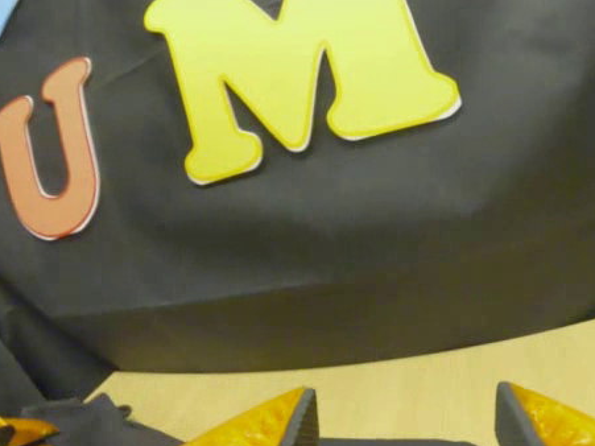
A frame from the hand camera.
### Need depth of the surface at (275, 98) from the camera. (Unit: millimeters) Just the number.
496

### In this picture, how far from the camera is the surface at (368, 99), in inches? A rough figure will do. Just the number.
18

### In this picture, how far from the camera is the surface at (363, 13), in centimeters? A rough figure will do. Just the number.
43

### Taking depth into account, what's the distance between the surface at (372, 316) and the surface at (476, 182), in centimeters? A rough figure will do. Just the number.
25

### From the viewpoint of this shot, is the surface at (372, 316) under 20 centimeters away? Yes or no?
no

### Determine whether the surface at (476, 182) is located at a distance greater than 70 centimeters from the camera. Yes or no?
no

